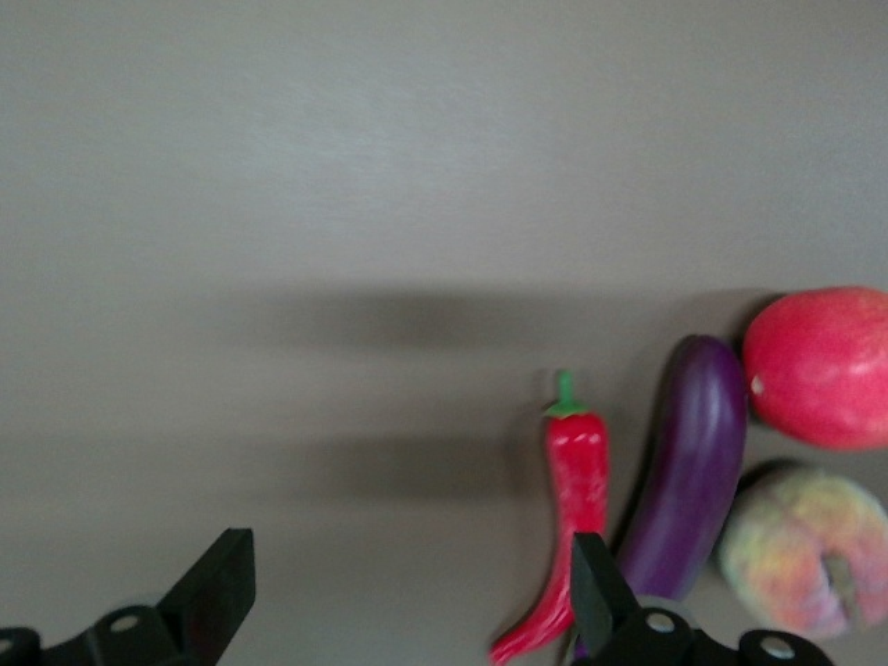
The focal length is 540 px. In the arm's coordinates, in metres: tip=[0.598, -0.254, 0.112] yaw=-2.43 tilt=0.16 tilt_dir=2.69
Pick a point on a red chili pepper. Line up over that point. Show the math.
Red chili pepper: at (575, 430)
Where the gripper would land: (413, 405)
Offset right in the image ~ 0.079 m
Offset up in the image ~ -0.008 m
Image right, in the arm's axes = (cos(yaw), sin(yaw)) = (cos(-2.43), sin(-2.43)) = (-0.757, -0.653)
Image up, in the arm's axes = (-sin(yaw), cos(yaw)) = (0.653, -0.757)
Move = offset right * image right + offset up * image up = 0.079 * (-0.757, -0.653) + (-0.008) * (0.653, -0.757) = (-0.065, -0.046) m
Target = tip + move = (0.598, -0.254) + (-0.065, -0.046) = (0.533, -0.300) m
Length of the move = sqrt((-0.065)**2 + (-0.046)**2) = 0.080 m
Lined up before the move (within 0.02 m)? 0.080 >= 0.02, so no
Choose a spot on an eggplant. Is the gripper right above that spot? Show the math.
Eggplant: at (680, 514)
Where the gripper would land: (413, 405)
Offset right in the image ~ 0.131 m
Offset up in the image ~ -0.051 m
Image right, in the arm's axes = (cos(yaw), sin(yaw)) = (cos(-2.43), sin(-2.43)) = (-0.757, -0.653)
Image up, in the arm's axes = (-sin(yaw), cos(yaw)) = (0.653, -0.757)
Move = offset right * image right + offset up * image up = 0.131 * (-0.757, -0.653) + (-0.051) * (0.653, -0.757) = (-0.132, -0.047) m
Target = tip + move = (0.598, -0.254) + (-0.132, -0.047) = (0.466, -0.301) m
Length of the move = sqrt((-0.132)**2 + (-0.047)**2) = 0.140 m
Lined up (within 0.02 m)? 0.140 >= 0.02, so no
